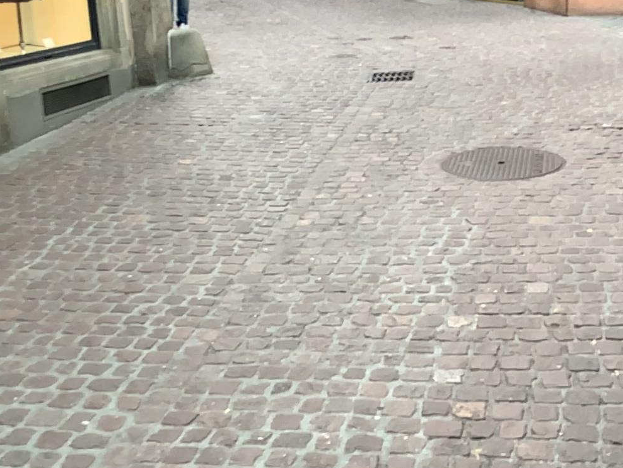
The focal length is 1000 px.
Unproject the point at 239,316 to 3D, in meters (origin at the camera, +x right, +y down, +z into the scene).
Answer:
(-0.27, 0.31, 3.87)

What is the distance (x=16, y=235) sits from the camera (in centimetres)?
497

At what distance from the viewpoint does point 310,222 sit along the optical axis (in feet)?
16.0

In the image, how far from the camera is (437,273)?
4.11m

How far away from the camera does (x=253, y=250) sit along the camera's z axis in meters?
4.56

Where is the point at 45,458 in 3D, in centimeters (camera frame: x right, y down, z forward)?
(-77, 65, 299)

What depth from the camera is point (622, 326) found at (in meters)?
3.47

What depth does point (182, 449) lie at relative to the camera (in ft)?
9.80

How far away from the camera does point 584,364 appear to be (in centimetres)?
324

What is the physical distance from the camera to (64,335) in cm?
381

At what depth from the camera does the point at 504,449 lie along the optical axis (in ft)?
9.25
